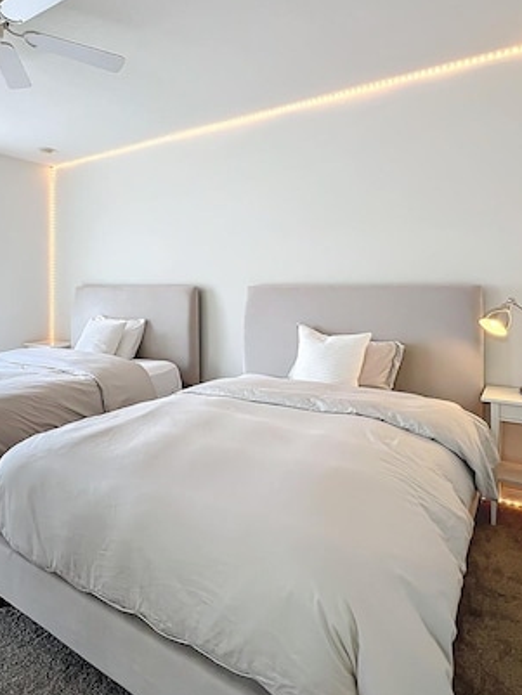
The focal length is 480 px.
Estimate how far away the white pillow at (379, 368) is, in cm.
289.1
